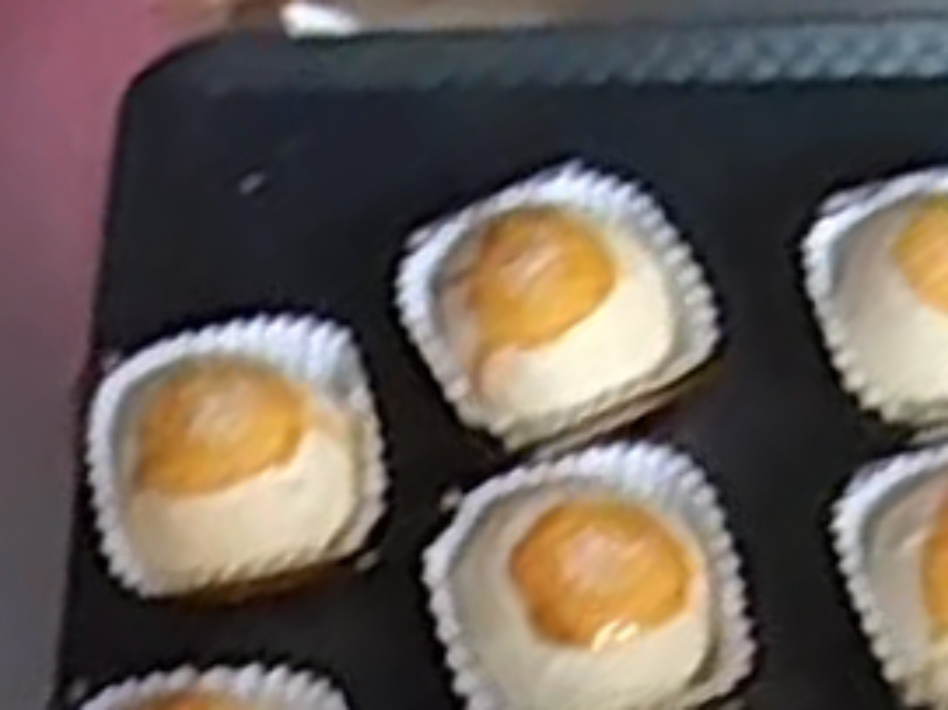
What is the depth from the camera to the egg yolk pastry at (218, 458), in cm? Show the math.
Opposite edges: (85, 456), (384, 456)
True span parallel to the image plane ≈ 7.1 cm
Apparent span = 384 - 85 = 299 px
Focal length ≈ 2550 px
Distance = focal length · true span / apparent span = 2550 · 7.1 / 299 = 60.6 cm
